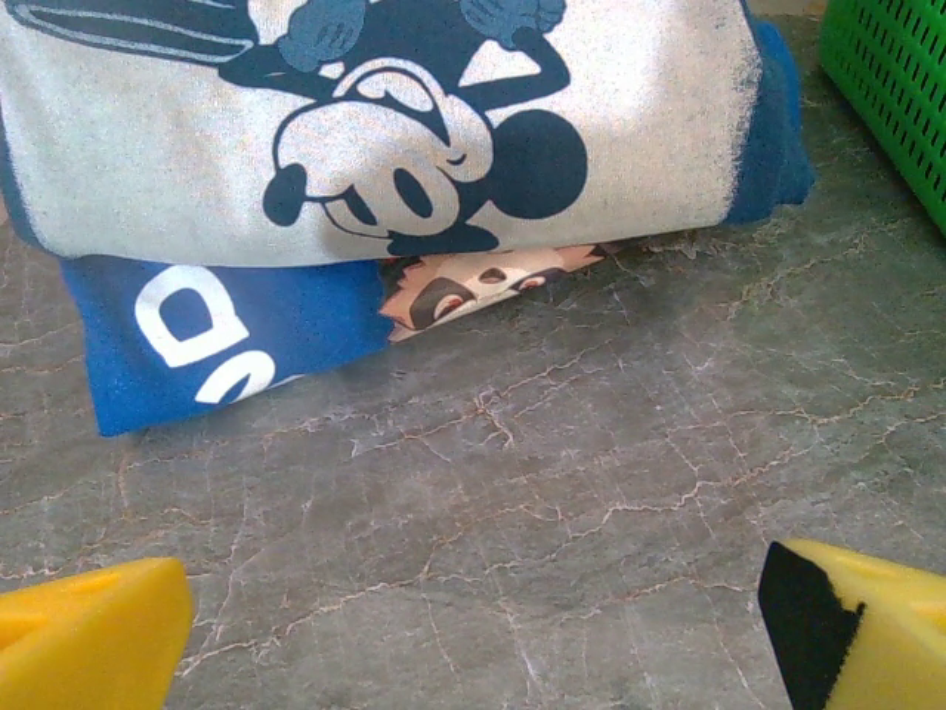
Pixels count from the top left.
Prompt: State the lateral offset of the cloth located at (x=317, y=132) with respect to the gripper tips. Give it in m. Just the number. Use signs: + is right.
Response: -0.037

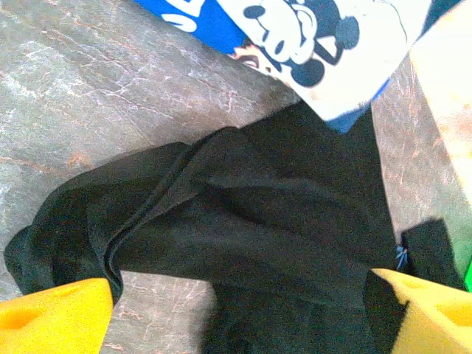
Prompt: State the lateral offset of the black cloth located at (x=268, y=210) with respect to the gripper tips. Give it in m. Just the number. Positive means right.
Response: +0.032

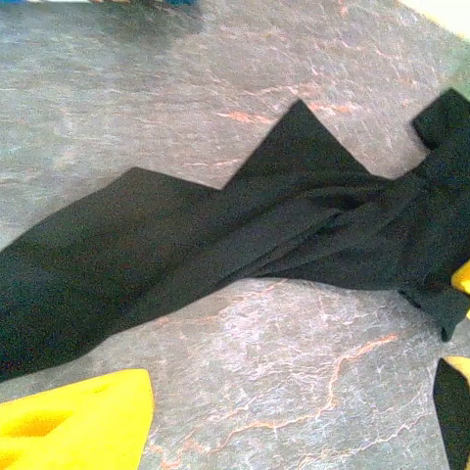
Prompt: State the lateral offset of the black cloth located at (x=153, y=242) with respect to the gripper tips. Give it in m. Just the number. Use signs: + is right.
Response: -0.109

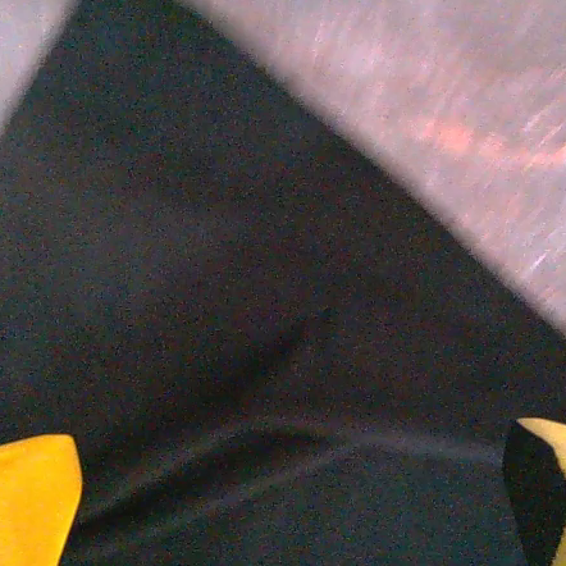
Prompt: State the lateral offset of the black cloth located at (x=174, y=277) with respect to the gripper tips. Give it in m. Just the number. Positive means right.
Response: -0.046

